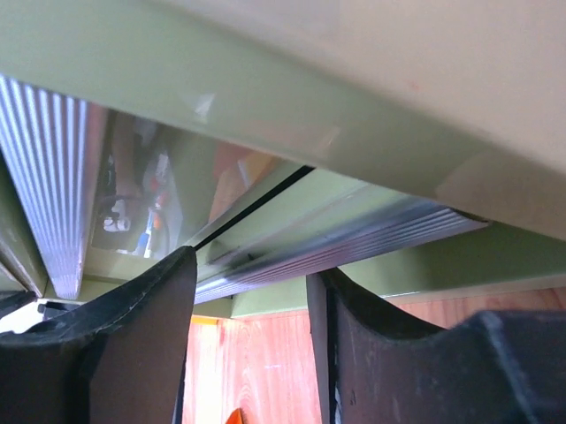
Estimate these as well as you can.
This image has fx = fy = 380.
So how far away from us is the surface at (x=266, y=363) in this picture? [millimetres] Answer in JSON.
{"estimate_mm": 255}
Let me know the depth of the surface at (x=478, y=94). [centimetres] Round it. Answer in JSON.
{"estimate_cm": 5}
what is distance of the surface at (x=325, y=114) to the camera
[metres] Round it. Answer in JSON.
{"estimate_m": 0.04}
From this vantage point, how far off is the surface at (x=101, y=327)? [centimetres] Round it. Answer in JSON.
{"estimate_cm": 7}
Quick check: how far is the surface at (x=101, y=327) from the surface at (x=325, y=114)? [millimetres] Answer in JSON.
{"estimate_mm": 58}
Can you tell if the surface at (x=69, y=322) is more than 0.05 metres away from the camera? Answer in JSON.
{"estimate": true}
